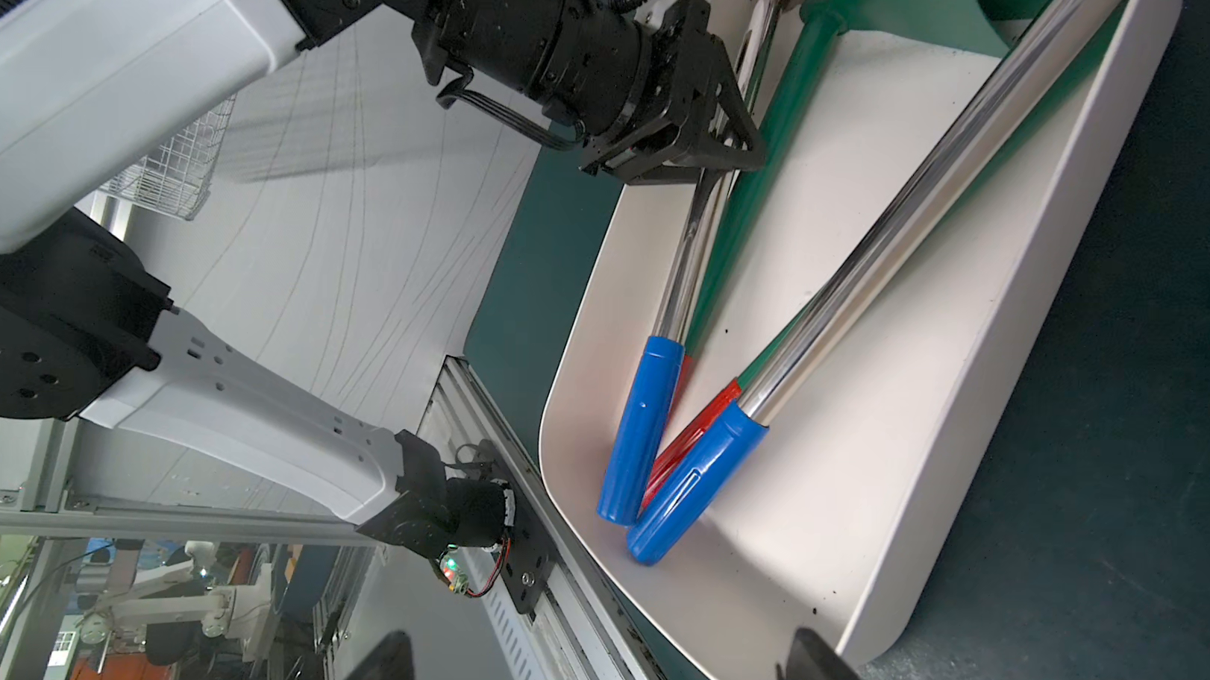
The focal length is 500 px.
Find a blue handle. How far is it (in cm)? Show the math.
Position in the image: (717, 455)
Endpoints: (635, 557), (748, 418)
Span in pixels = sqrt((748 - 635)^2 + (557 - 418)^2) = 179 px
Physical span ≈ 10.6 cm
Distance from the camera = focal length * physical span / span in pixels = 500 * 10.6 / 179 = 29.6 cm
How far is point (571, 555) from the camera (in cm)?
43.1
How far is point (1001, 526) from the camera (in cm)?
22.1
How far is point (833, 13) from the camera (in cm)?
31.6
